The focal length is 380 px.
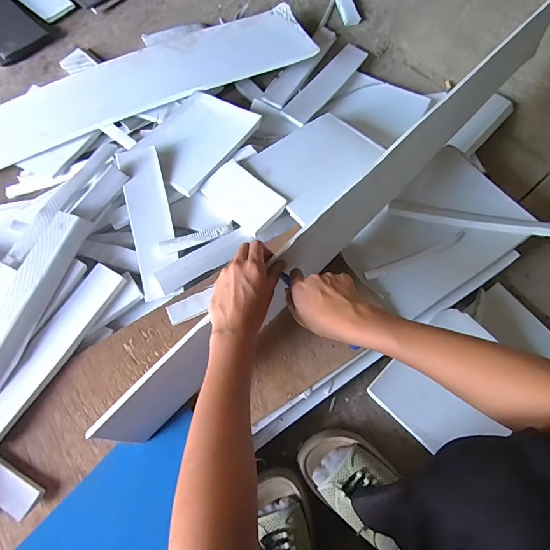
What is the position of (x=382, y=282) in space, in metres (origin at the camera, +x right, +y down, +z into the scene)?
(0.170, 0.012, 0.601)

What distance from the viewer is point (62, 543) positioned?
480 mm

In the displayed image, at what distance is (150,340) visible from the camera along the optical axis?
0.577 m

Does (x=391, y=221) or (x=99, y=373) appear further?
(x=391, y=221)

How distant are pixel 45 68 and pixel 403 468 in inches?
43.93

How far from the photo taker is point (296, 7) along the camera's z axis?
36.27 inches

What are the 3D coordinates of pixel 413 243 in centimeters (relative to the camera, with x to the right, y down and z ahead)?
(23.0, -5.2, 63.0)

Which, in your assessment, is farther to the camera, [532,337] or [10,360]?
[532,337]

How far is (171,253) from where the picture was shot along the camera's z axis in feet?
2.027

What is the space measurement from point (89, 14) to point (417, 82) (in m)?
0.814

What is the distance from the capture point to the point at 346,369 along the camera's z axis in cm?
58.0

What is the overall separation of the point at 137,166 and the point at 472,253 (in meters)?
0.592

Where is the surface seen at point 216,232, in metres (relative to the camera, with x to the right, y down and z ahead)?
(-0.098, -0.070, 0.629)

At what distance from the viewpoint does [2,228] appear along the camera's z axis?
0.706 metres

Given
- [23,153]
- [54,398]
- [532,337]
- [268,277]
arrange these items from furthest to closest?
1. [23,153]
2. [532,337]
3. [54,398]
4. [268,277]

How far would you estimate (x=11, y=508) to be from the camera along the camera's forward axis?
0.488 m

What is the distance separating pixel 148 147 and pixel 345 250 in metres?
0.403

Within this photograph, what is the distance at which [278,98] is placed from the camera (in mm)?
771

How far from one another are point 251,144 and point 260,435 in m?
0.495

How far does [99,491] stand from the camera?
0.505m

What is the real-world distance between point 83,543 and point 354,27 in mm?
1102

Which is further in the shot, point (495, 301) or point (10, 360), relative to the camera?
point (495, 301)

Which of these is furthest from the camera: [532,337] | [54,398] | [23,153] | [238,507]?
[23,153]
